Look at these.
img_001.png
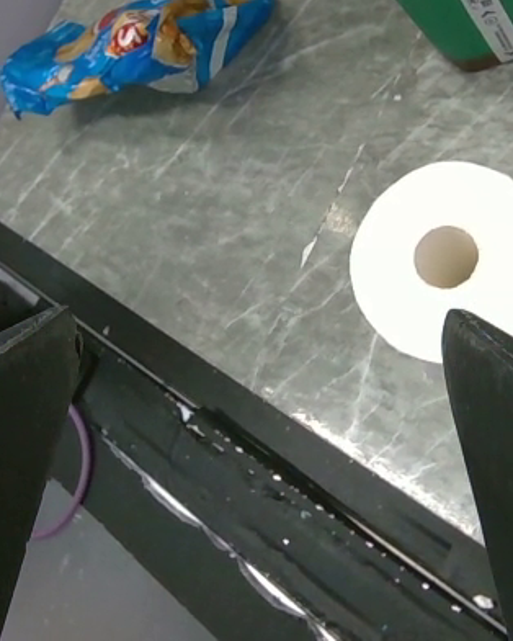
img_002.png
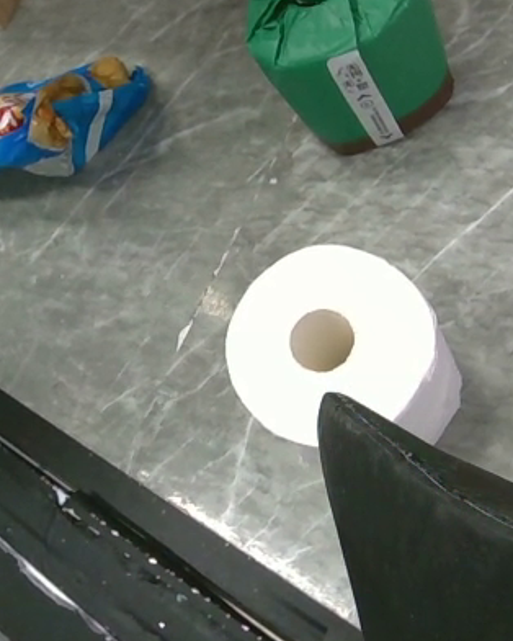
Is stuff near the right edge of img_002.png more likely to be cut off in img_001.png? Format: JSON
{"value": "yes"}

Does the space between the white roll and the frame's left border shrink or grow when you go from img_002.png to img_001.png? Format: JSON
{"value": "grow"}

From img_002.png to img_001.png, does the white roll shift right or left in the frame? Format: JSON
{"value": "right"}

